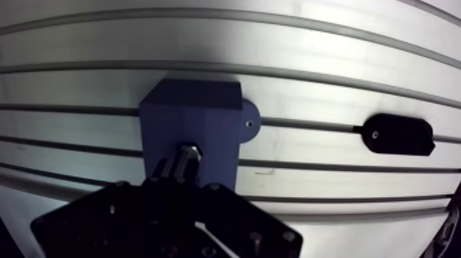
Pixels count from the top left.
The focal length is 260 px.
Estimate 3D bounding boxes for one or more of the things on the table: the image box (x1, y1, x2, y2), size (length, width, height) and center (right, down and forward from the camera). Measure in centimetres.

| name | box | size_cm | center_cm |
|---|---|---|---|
| black plastic part | [358, 114, 435, 156] | [9.7, 3.9, 3.5] | [18.7, 0.6, 24.5] |

